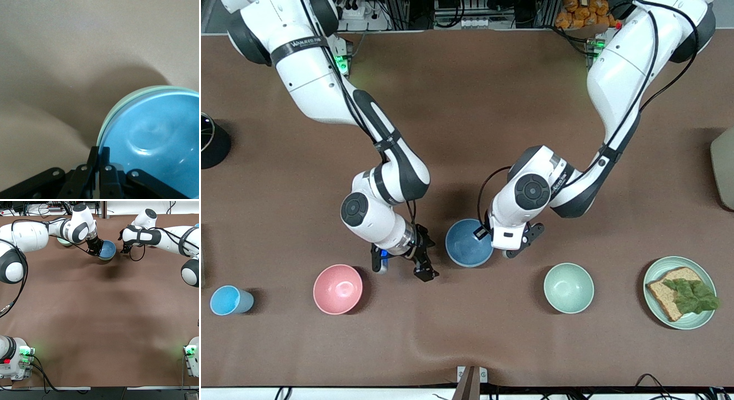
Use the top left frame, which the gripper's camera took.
Operator: I want to know how far the green bowl at [112, 111] is from the camera. Report lengths in centimetres. A rough figure will do.
Robot: 16cm
Operator: Give me the range from the camera to the blue bowl at [171, 140]. Report lengths in centimetres. A rough figure will do.
Robot: 19cm
Operator: Checking: how far is the point at [59, 140] from the stacked rims at [99, 151] (centimetres)? A rough figure will do.
Robot: 8cm
Operator: which one closer to camera, the stacked rims at [99, 151] or the point at [79, 141]?
Robot: the stacked rims at [99, 151]
Operator: Estimate how far the green bowl at [112, 111] lies from the blue bowl at [171, 140] in the physical scene. Report lengths in centimetres. A rough figure will do.
Robot: 9cm
